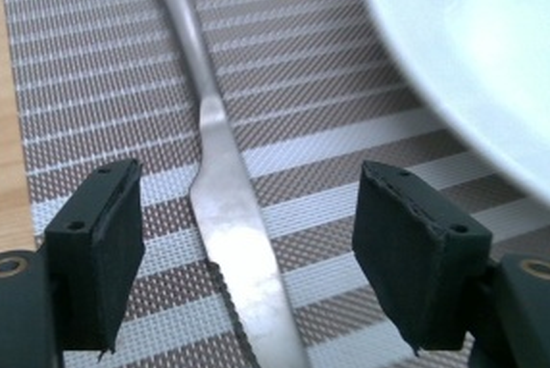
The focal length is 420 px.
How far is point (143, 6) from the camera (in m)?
0.180
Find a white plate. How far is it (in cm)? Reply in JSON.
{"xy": [506, 39], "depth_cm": 17.0}
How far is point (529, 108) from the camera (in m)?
0.154
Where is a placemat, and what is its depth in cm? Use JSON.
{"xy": [325, 108], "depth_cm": 15.9}
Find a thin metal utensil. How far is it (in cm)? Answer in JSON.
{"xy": [222, 191], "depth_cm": 14.0}
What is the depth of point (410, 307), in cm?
8.1
